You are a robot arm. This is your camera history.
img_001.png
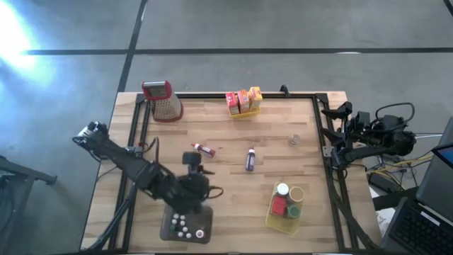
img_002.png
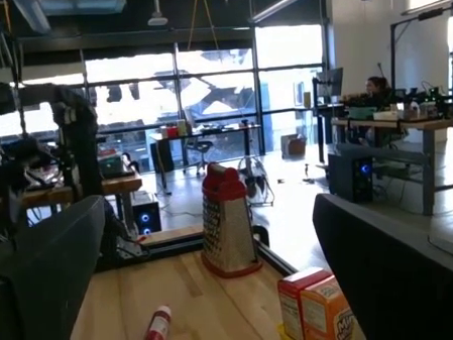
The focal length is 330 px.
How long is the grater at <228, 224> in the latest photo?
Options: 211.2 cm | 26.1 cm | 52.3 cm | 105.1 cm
26.1 cm
